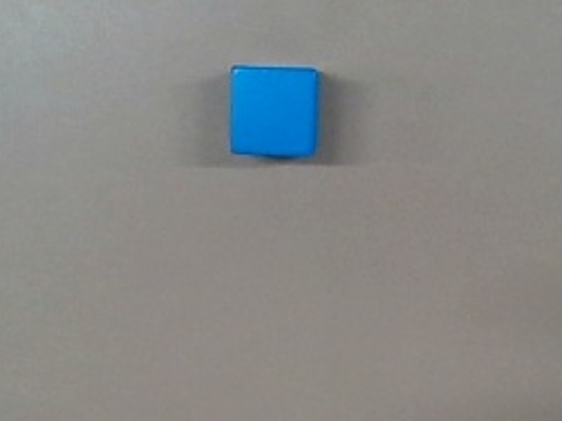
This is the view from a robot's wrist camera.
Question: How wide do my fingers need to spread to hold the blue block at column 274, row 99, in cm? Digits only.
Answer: 4.9

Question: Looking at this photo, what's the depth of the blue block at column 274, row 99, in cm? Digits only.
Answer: 49.6

